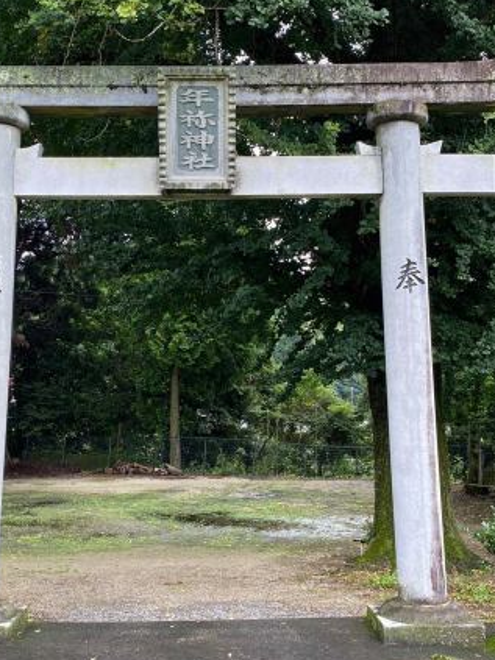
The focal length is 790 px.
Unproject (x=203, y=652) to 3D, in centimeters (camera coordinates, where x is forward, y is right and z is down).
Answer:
(552, -31, 231)

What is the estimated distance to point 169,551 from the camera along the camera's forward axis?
11035 mm

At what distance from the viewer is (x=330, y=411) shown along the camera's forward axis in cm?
2766

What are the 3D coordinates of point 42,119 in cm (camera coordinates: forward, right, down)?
(977, -250, -256)

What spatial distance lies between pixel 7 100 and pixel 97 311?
21.6 meters

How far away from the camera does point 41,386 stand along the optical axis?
2760 centimetres

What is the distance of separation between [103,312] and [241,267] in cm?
1870

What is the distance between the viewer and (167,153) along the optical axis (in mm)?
6493

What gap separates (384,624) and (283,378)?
4.36 meters

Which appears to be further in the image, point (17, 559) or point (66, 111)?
point (17, 559)

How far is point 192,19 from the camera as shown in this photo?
759cm

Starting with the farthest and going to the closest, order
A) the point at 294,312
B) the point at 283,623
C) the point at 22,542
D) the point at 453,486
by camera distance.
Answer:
1. the point at 453,486
2. the point at 22,542
3. the point at 294,312
4. the point at 283,623

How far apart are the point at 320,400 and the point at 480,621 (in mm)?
22254

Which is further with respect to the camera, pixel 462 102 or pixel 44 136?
pixel 44 136

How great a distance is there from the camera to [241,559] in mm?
10393

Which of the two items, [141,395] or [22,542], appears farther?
[141,395]

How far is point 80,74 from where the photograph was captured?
21.7 feet

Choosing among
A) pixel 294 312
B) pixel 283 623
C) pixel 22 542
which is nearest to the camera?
pixel 283 623

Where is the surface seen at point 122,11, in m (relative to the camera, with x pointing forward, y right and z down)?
(6.37, -0.98, -2.48)

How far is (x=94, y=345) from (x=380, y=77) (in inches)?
886

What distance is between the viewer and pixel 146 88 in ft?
22.0

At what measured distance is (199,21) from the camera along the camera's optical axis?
787 centimetres

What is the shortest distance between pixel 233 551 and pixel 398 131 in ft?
21.7
